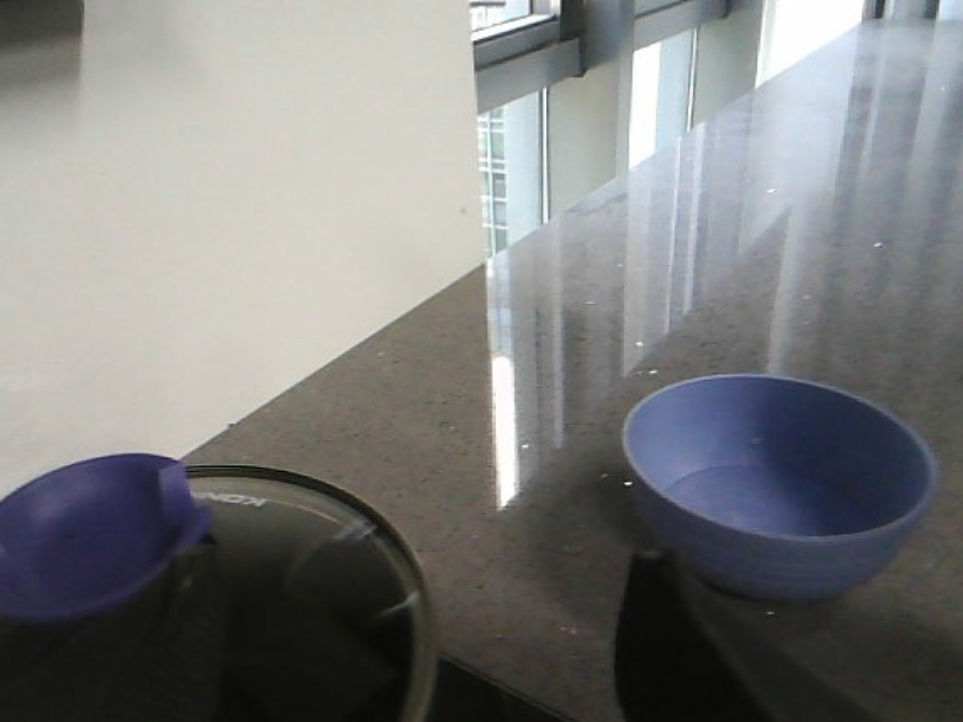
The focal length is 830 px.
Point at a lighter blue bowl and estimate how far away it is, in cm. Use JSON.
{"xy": [781, 483], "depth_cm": 49.2}
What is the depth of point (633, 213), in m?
0.95
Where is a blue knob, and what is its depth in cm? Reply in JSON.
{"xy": [83, 533], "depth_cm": 23.5}
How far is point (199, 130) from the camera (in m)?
0.53
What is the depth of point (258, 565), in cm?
29.5
